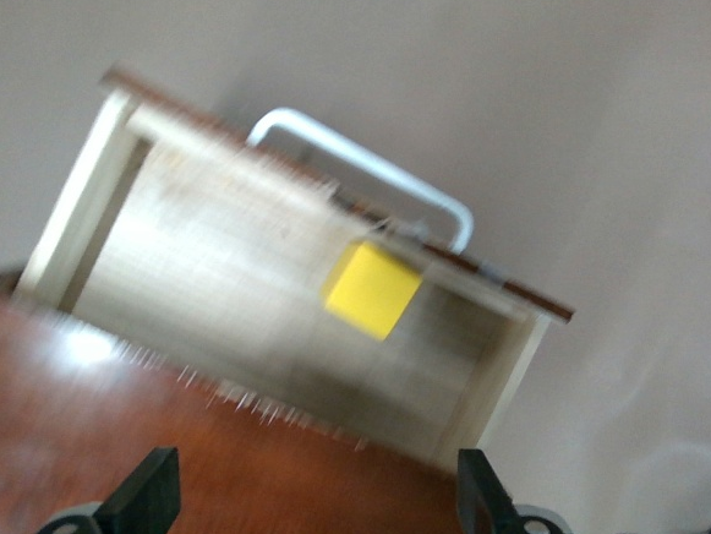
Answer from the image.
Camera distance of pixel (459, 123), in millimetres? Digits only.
485

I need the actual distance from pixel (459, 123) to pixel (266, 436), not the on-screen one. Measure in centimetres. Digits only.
36.1

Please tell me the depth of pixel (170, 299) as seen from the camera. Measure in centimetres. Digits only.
33.1

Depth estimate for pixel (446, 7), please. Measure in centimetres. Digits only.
46.8

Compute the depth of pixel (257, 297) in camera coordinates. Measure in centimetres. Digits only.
34.4

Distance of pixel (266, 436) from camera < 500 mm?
Yes

